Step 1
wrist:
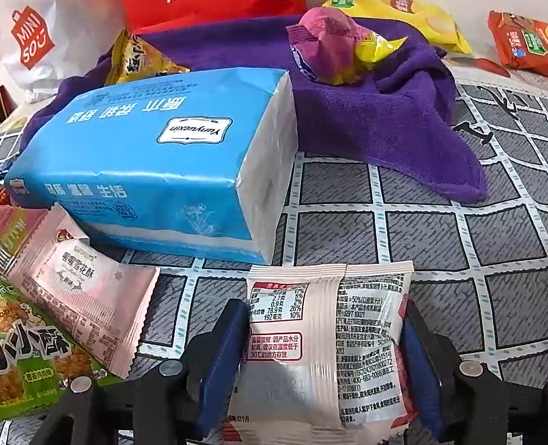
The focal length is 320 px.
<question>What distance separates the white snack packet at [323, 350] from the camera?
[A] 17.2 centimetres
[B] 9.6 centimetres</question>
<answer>B</answer>
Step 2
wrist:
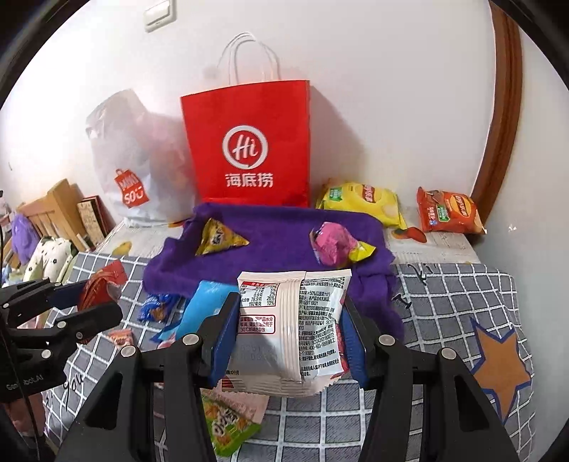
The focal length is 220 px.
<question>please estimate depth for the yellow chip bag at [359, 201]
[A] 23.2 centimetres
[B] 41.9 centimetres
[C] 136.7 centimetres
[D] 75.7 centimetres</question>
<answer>B</answer>
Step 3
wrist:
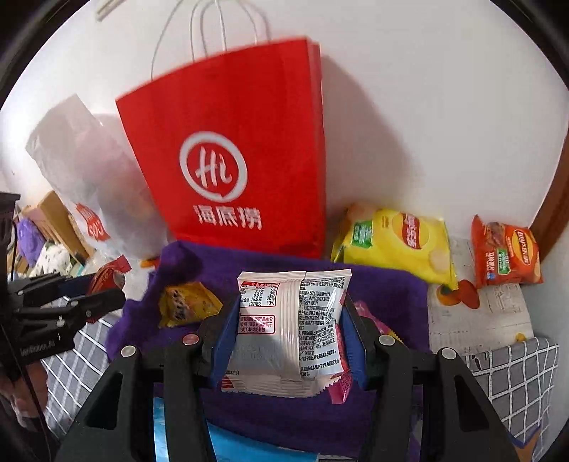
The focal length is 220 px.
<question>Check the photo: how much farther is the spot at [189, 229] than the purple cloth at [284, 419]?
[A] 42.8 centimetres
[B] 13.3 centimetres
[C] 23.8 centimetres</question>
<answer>B</answer>
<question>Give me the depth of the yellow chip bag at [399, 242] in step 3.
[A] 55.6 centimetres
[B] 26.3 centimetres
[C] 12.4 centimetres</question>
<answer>B</answer>
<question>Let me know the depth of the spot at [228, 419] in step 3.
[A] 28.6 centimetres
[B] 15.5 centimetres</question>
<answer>B</answer>
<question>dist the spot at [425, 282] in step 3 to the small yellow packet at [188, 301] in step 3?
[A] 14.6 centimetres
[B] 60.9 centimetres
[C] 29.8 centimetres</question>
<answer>C</answer>
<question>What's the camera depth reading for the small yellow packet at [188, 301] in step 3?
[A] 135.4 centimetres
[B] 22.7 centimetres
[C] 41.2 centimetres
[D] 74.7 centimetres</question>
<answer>B</answer>
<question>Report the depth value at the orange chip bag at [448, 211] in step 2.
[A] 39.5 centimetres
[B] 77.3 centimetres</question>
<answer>A</answer>
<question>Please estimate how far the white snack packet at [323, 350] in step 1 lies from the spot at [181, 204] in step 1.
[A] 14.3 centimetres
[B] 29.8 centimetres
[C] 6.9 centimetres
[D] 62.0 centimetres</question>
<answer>C</answer>
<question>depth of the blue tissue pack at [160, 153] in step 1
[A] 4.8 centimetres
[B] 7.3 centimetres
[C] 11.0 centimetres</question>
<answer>C</answer>
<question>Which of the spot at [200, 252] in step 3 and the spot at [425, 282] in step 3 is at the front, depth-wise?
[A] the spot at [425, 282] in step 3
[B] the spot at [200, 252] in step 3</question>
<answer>A</answer>
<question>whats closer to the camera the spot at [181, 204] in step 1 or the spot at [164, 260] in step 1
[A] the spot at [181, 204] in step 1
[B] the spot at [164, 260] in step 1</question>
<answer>A</answer>
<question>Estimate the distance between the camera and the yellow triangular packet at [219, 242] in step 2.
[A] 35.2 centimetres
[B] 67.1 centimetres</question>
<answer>A</answer>
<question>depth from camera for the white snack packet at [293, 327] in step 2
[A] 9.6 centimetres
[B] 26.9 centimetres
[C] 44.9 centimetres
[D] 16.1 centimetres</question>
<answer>A</answer>
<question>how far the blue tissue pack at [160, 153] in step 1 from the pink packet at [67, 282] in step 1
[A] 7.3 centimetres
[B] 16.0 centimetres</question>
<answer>A</answer>
